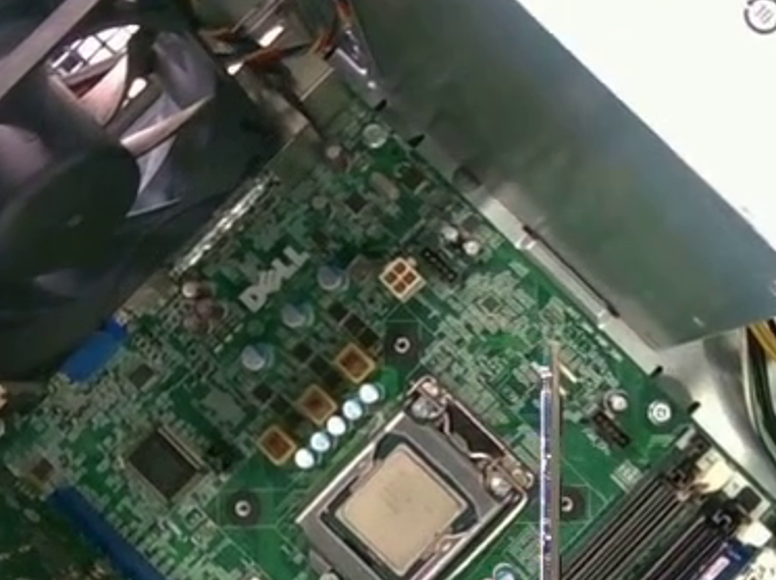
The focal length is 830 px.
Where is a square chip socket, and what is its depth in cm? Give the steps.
Position in the image: (431, 489)
Edge pixels: (344, 577), (485, 430)
Size in the image = √((485 - 344)² + (577 - 430)²) = 204 px
Physical size ≈ 6.6 cm
Depth = focal length × physical size / size in the image = 830 × 6.6 / 204 = 26.9 cm
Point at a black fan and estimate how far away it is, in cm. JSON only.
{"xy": [61, 138], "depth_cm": 16.3}
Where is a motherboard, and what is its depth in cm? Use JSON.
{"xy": [246, 533], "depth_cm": 27.3}
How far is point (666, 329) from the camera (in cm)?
24.5
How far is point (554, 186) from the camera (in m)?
0.211
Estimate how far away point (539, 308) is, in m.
0.276
